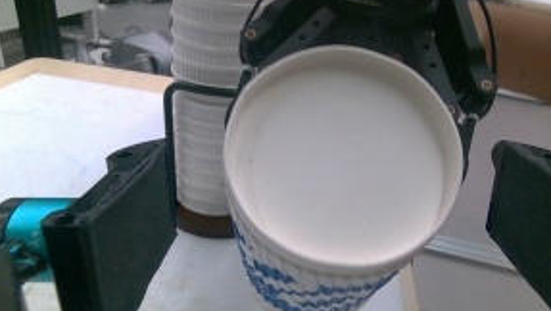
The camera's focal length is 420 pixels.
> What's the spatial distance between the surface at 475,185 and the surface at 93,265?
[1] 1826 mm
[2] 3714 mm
1
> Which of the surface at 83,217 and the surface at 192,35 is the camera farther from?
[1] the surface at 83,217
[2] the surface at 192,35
2
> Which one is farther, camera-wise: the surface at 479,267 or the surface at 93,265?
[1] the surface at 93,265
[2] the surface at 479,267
2
